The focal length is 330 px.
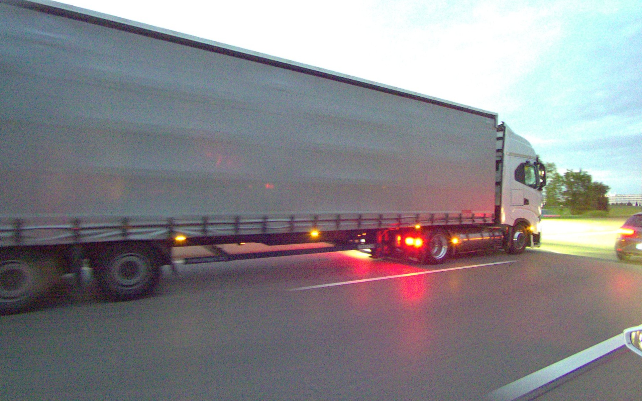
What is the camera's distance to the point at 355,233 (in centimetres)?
777

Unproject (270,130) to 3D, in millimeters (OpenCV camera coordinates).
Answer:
(-933, -1236, 5829)

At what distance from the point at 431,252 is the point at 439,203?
126cm

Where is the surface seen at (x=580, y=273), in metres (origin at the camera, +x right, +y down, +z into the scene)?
(5.76, 1.53, 7.36)

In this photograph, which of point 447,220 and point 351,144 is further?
point 447,220

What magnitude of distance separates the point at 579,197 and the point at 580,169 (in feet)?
18.9

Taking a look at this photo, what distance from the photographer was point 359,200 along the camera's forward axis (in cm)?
692

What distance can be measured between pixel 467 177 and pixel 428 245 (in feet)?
8.11

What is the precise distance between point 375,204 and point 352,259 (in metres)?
2.12

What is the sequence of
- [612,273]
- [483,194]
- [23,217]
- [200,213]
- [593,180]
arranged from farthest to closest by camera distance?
[593,180]
[483,194]
[612,273]
[200,213]
[23,217]

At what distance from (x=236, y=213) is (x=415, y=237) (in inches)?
175

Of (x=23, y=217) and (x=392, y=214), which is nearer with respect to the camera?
(x=23, y=217)

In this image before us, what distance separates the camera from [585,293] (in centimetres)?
577

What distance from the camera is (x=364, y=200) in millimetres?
7013

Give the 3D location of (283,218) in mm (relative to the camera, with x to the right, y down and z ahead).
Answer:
(-726, 272, 6037)

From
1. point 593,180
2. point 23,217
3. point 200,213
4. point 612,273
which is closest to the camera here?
point 23,217

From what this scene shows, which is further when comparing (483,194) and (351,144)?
(483,194)

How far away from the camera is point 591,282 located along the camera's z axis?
21.7ft

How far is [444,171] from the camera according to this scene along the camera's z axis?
328 inches

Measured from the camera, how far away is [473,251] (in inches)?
368

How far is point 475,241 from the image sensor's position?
9.18 metres

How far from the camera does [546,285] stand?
6249 millimetres

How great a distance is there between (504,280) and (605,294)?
1.55 m
